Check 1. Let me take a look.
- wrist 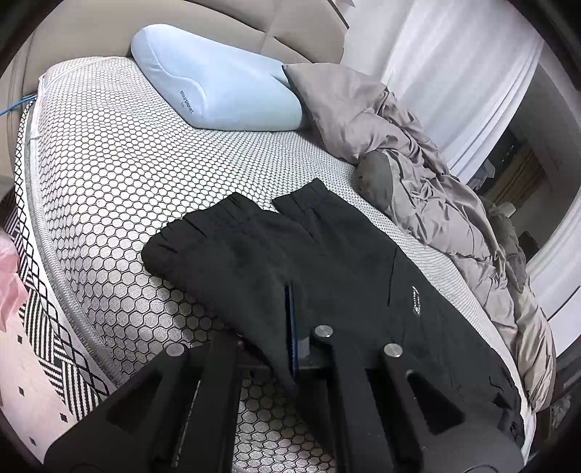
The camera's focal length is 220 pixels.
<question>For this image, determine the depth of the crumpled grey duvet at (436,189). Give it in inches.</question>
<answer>Measured from the camera, the crumpled grey duvet at (436,189) is 28.3 inches away.</answer>
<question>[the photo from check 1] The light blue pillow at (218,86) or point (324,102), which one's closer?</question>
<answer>Of point (324,102) and the light blue pillow at (218,86), the camera is closer to the light blue pillow at (218,86).</answer>
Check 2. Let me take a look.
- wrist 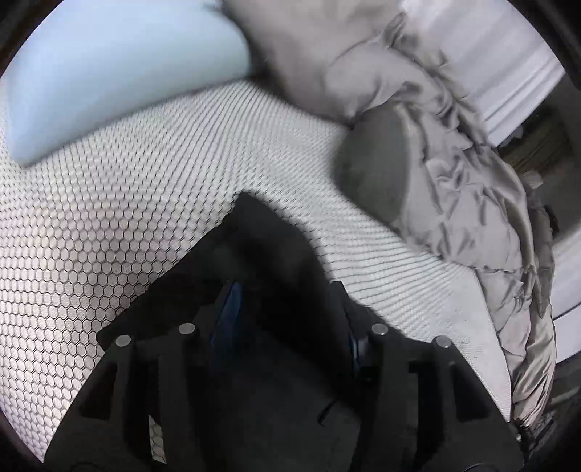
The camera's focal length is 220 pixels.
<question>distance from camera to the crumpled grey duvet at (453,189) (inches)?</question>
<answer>Along the camera's viewing axis, the crumpled grey duvet at (453,189) is 14.2 inches out.</answer>
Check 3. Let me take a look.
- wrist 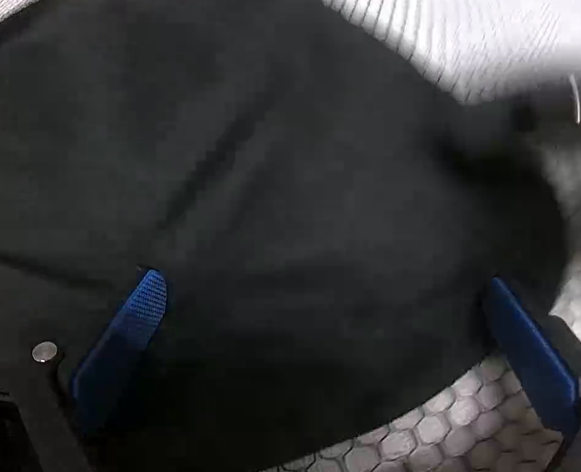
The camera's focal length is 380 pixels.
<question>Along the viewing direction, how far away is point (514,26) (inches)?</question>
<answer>Seen from the camera, point (514,26) lies at a depth of 8.0 inches.</answer>
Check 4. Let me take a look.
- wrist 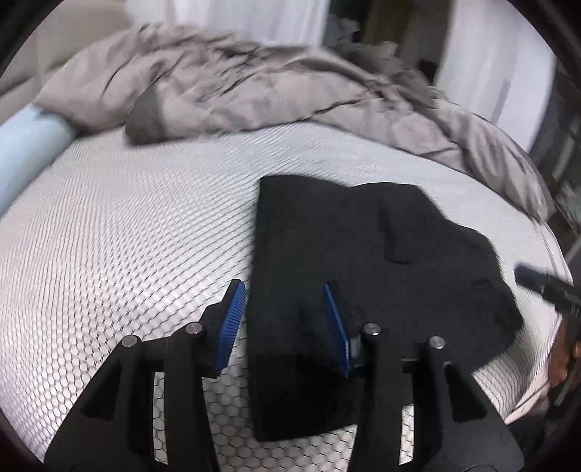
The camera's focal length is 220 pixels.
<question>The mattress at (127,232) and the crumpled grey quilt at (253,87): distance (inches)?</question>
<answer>Taking depth into account, the mattress at (127,232) and the crumpled grey quilt at (253,87) are 19.9 inches apart.</answer>
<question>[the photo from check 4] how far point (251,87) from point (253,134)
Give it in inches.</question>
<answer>The real-world distance between point (251,87) and point (253,134) is approximately 6.8 inches.</answer>
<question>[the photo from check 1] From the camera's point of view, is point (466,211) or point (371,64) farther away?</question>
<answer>Comparing point (466,211) and point (371,64), the more distant object is point (371,64).</answer>
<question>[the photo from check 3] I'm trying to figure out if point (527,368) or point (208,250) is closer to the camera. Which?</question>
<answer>Between point (208,250) and point (527,368), the nearer to the camera turns out to be point (527,368).</answer>
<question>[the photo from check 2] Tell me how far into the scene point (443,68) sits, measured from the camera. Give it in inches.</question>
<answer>The distance from the camera to point (443,68) is 12.3 inches.</answer>
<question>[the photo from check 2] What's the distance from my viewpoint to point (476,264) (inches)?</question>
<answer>Point (476,264) has a depth from the camera of 15.1 inches.</answer>
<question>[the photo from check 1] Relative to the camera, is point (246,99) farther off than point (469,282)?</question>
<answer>no</answer>
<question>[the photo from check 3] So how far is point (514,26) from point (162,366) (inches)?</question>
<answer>From point (514,26) to point (162,366) it is 11.2 inches.</answer>
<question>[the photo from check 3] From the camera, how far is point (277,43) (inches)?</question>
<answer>The camera is separated from point (277,43) by 6.8 inches.</answer>
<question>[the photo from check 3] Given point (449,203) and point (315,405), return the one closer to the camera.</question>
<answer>Of point (449,203) and point (315,405), the camera is closer to point (315,405).</answer>
